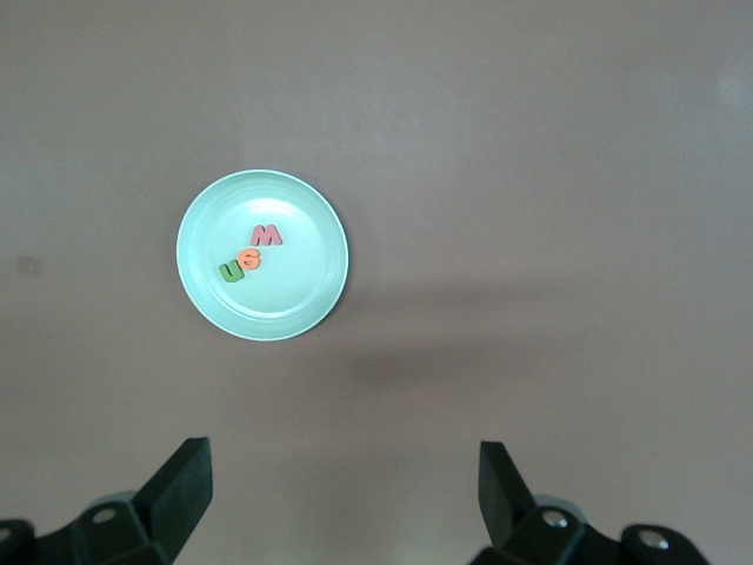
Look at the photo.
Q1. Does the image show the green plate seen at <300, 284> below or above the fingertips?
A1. In the image, the green plate seen at <300, 284> is above the fingertips.

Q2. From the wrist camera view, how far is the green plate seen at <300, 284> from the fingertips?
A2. I estimate 39.6cm.

